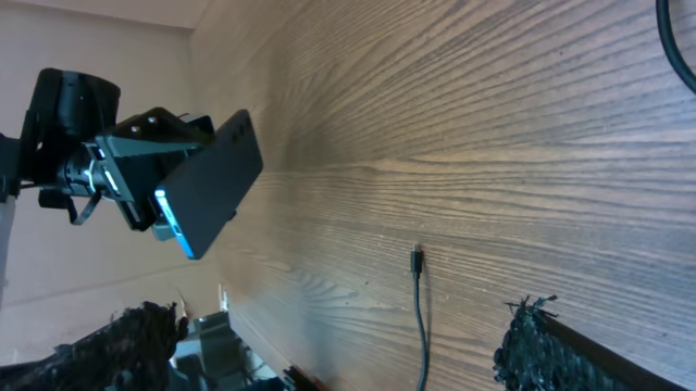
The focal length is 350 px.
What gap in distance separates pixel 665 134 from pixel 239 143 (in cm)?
32.4

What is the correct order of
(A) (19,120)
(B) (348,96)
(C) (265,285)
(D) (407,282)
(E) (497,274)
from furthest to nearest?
(A) (19,120) > (C) (265,285) > (B) (348,96) > (D) (407,282) > (E) (497,274)

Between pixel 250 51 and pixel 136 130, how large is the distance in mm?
366

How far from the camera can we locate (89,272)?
2.759ft

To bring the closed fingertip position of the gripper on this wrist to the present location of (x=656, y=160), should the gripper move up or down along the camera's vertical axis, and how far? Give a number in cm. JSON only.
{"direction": "up", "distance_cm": 5.3}

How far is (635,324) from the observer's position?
8.28 inches

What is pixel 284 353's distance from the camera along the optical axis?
0.68 meters

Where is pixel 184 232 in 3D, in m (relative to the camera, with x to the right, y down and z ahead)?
(-0.127, 0.031, 0.278)

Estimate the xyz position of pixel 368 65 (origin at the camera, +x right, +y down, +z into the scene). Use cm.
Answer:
(2.5, -13.5, 37.1)

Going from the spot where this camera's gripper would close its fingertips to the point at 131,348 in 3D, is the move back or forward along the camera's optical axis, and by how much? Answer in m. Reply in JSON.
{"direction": "back", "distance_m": 0.020}

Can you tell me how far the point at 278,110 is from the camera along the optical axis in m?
0.56

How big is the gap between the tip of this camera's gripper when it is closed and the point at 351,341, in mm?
412

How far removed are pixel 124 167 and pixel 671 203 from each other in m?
0.39

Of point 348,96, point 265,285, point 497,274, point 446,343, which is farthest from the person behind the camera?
point 265,285

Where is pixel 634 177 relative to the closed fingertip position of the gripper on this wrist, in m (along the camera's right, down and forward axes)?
(0.167, -0.044, 0.106)

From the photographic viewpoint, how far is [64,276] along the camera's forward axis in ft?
2.67

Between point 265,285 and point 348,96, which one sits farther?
point 265,285

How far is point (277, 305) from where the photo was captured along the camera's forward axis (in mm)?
672

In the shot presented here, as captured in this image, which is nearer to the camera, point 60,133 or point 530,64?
point 530,64

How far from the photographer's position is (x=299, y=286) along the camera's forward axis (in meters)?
0.58

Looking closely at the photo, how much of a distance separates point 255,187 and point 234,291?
35.6 centimetres

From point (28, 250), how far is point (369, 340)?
0.80m

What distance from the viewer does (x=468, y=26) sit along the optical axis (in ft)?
0.89

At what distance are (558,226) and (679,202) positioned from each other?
0.209ft

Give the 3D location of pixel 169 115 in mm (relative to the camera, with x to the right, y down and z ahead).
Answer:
(-165, -73, 329)

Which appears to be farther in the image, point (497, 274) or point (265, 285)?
point (265, 285)

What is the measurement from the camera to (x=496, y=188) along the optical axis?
0.27 m
